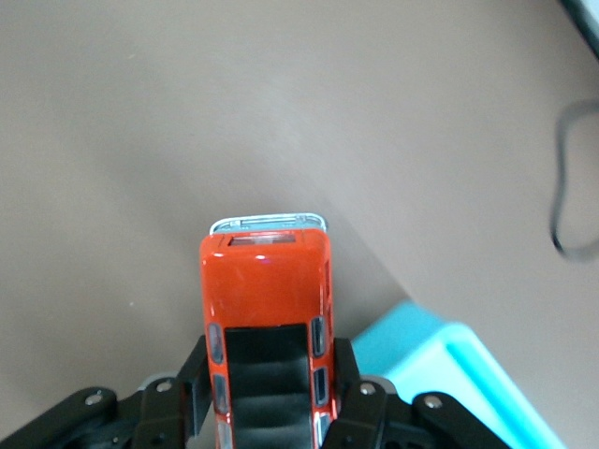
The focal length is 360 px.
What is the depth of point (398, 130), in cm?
32.0
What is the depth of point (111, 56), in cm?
30.7
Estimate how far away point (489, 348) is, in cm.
33.7
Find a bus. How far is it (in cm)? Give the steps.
Location: (265, 264)
Edge pixels: (205, 335), (333, 329)
Size in the image = sqrt((333 - 205)**2 + (335 - 329)**2) = 128 px
Physical size ~ 4.7 cm
Distance from the camera = focal length * physical size / size in the image = 360 * 4.7 / 128 = 13.2 cm
